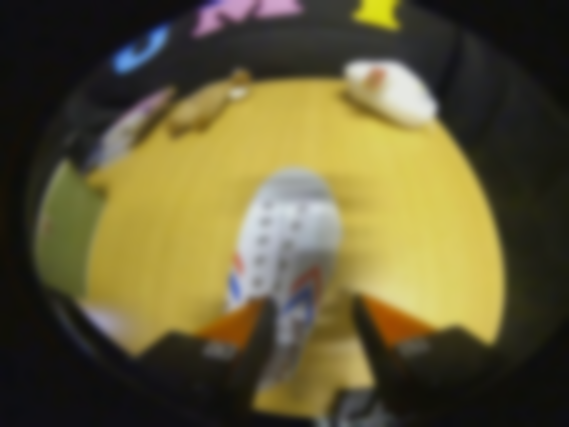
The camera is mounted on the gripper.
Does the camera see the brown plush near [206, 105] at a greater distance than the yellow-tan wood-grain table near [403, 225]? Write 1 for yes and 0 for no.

1

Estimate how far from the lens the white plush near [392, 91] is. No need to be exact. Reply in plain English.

Estimated at 8 in.

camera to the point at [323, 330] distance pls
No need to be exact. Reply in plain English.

I'd say 6 in.

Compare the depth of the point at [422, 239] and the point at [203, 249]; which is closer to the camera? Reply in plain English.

Pretty sure it's the point at [422, 239].

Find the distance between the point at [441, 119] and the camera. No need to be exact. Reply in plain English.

Roughly 19 in from the viewpoint.

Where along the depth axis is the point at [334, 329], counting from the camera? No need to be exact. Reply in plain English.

Somewhere near 6 in.

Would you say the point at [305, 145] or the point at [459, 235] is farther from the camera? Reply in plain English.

Looks like the point at [305, 145].

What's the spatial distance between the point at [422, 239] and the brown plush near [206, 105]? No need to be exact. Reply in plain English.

18 in

